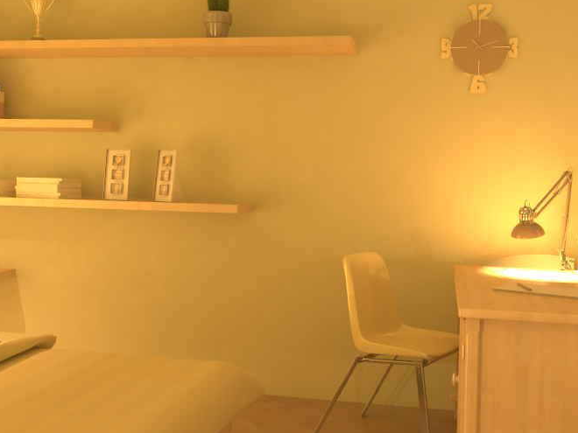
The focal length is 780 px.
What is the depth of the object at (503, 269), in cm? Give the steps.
Edge pixels: (481, 268), (542, 269)
Physical span: about 26.9 cm
Span in pixels = sqrt((542 - 481)^2 + (269 - 268)^2) = 61 px
Distance from the camera = focal length * physical span / span in pixels = 780 * 26.9 / 61 = 344.0 cm
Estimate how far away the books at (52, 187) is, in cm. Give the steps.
Edge pixels: (15, 188), (80, 187)
Physical span: about 33.9 cm
Span in pixels = sqrt((80 - 15)^2 + (188 - 187)^2) = 65 px
Distance from the camera = focal length * physical span / span in pixels = 780 * 33.9 / 65 = 406.8 cm
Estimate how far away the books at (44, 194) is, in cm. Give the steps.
Edge pixels: (16, 195), (81, 194)
Physical span: about 34.2 cm
Span in pixels = sqrt((81 - 16)^2 + (195 - 194)^2) = 65 px
Distance from the camera = focal length * physical span / span in pixels = 780 * 34.2 / 65 = 410.4 cm
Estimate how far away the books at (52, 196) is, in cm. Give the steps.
Edge pixels: (16, 195), (80, 196)
Physical span: about 34.0 cm
Span in pixels = sqrt((80 - 16)^2 + (196 - 195)^2) = 64 px
Distance from the camera = focal length * physical span / span in pixels = 780 * 34.0 / 64 = 414.4 cm
